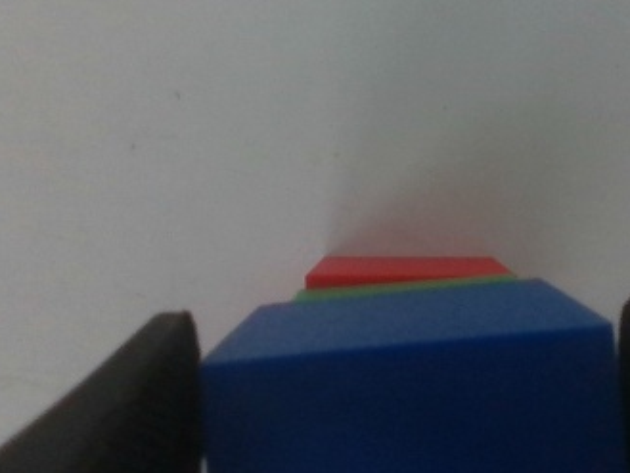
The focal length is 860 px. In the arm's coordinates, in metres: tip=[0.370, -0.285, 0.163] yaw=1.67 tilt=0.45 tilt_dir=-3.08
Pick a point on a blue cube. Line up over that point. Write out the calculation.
Blue cube: pixel (412, 406)
Spot straight below the gripper: (429, 360)
Offset right in the image ≈ -0.003 m
Offset up in the image ≈ -0.005 m
Image right, in the arm's axes = (cos(yaw), sin(yaw)) = (cos(1.67), sin(1.67)) = (-0.099, 0.995)
Image up, in the arm's axes = (-sin(yaw), cos(yaw)) = (-0.995, -0.099)
Move = offset right × image right + offset up × image up = -0.003 × (-0.099, 0.995) + (-0.005) × (-0.995, -0.099) = (0.005, -0.002) m
New position = tip + move = (0.370, -0.285) + (0.005, -0.002) = (0.375, -0.287) m
Length of the move = √(0.005² + (-0.002)²) = 0.005 m
Lined up before moving (within 0.02 m)? 0.005 < 0.02, so yes
